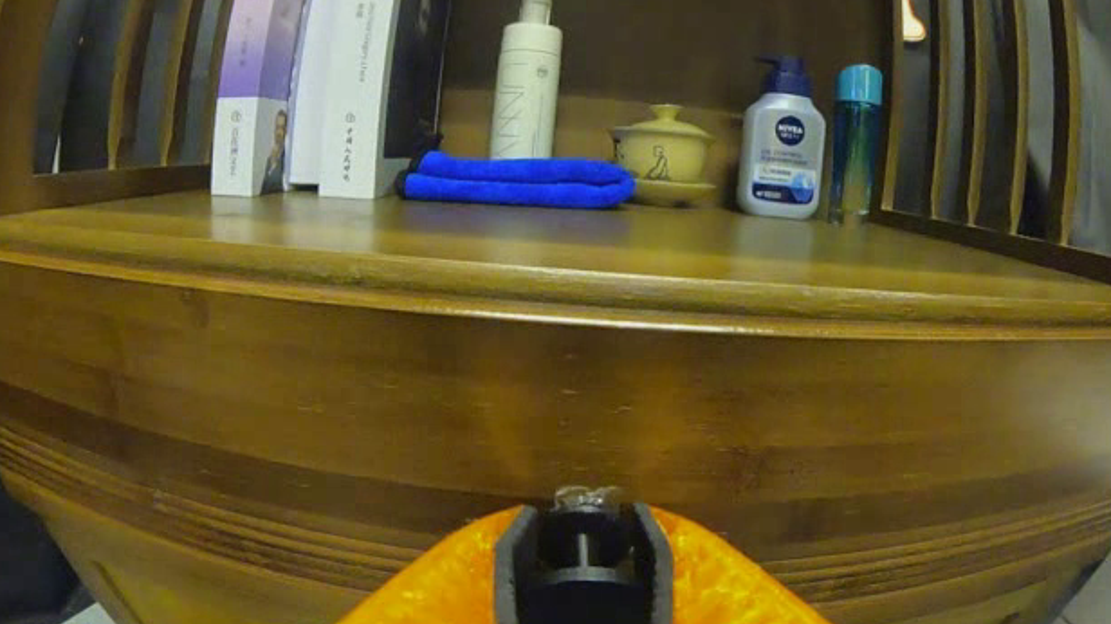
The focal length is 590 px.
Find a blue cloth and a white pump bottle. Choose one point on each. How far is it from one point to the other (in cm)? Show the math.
Blue cloth: at (541, 183), depth ≈ 34.1 cm
White pump bottle: at (534, 38), depth ≈ 37.0 cm
Gap across the image ≈ 12.4 cm
Depth gap = 37.0 − 34.1 = 2.9 cm
Total distance = √(gap across the image² + depth gap²) = √(12.4² + 2.9²) = 12.7 cm
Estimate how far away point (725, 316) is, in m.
0.161
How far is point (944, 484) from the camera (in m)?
0.167
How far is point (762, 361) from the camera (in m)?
0.155
